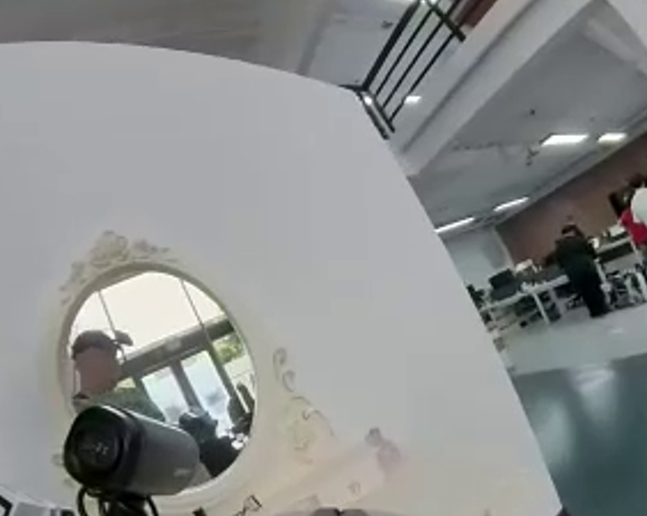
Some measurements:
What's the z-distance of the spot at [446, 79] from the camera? 303.4 cm
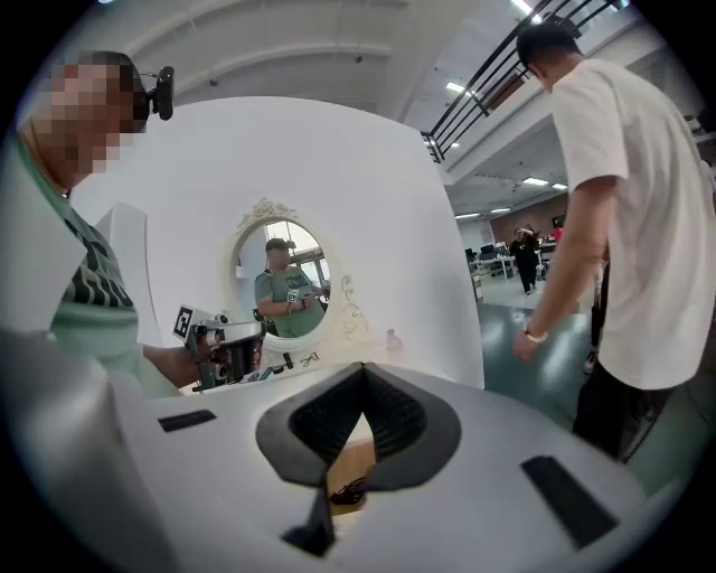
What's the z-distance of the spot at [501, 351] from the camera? 153.0 cm
